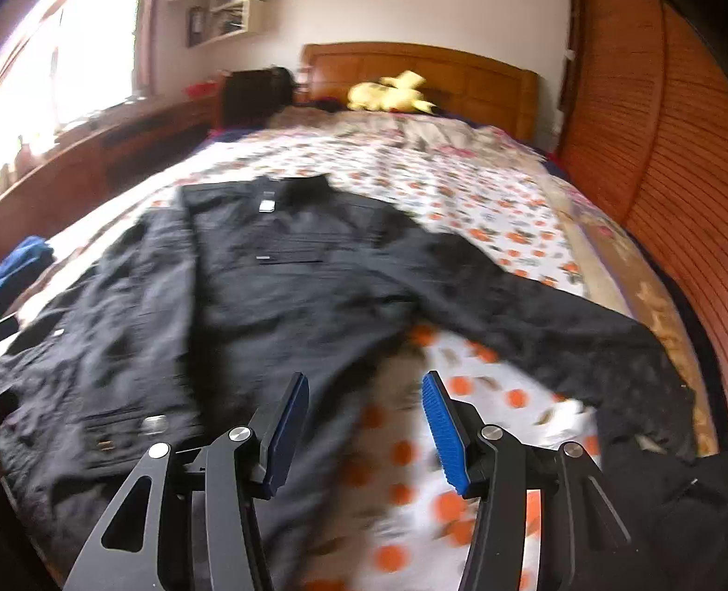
distance camera the spot at (569, 195)
50.6 cm
Give the depth of the spot at (437, 414) relative to the camera.
8.7 cm
Camera distance of the spot at (280, 108)?
131.9 cm
